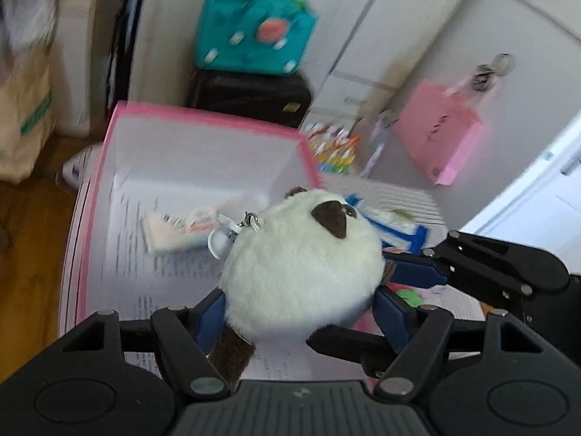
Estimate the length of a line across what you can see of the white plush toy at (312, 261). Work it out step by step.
True size ≈ 7.8 cm
Endpoints: (226, 306), (374, 230)
Size in the image = sqrt((374 - 226)^2 + (306 - 230)^2) = 166 px
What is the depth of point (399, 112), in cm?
125.0
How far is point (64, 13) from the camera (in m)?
0.664
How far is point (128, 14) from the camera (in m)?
0.771
